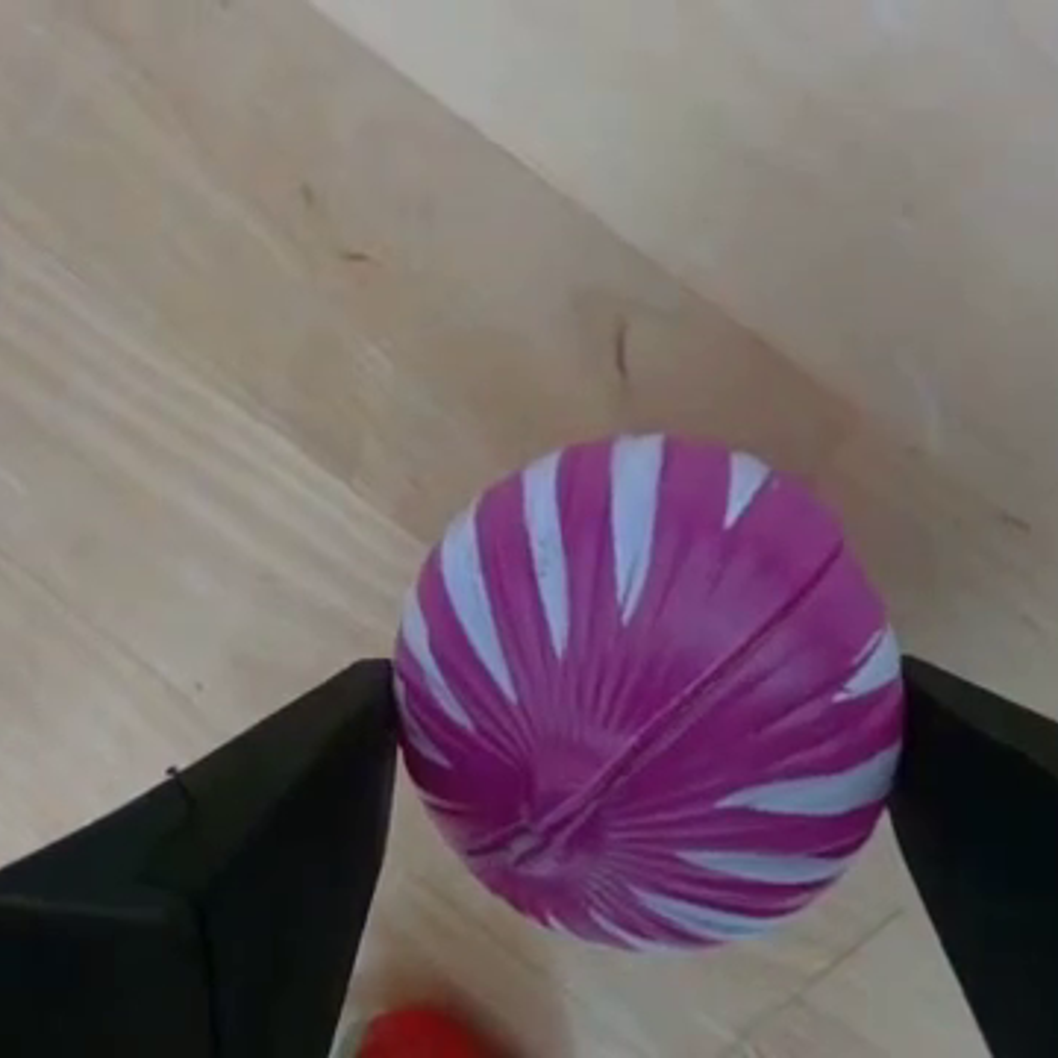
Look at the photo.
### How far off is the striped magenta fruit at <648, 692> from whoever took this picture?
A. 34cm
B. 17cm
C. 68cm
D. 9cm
D. 9cm

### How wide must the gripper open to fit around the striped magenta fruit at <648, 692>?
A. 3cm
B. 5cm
B. 5cm

